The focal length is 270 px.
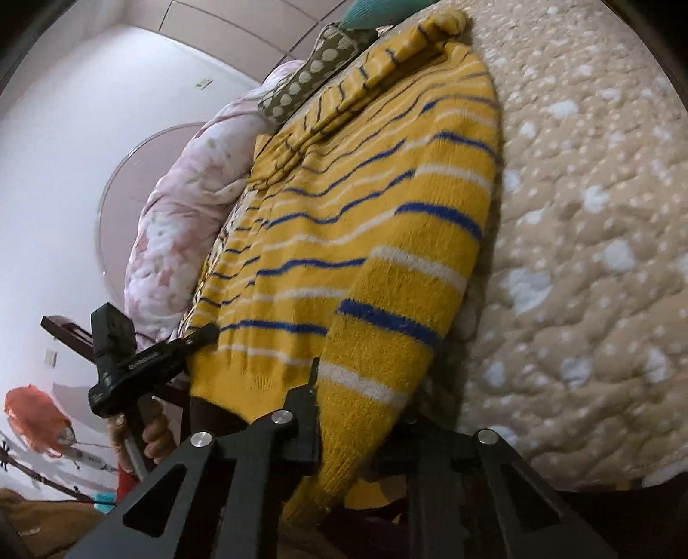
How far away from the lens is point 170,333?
624 millimetres

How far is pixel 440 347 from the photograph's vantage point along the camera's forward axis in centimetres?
10.0

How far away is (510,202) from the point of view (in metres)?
0.088

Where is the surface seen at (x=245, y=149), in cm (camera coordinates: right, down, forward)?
(-28.3, -44.2, 67.3)

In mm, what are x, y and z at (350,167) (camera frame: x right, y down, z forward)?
(8, -97, 183)

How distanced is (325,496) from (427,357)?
5.7 centimetres

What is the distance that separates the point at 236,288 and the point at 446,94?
0.268 m

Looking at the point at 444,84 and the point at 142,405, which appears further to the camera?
the point at 142,405

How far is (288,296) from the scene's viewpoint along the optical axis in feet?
0.522

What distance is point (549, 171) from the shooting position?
0.244 ft

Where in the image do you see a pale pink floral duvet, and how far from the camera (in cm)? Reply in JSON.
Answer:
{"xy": [185, 202], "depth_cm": 60.3}

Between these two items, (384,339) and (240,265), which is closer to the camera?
(384,339)

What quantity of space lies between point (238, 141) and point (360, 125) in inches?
24.16

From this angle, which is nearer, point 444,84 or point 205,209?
point 444,84

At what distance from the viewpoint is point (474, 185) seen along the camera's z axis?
84 mm

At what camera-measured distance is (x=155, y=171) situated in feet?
3.655

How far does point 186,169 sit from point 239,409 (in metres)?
0.699

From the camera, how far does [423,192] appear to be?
0.295 feet
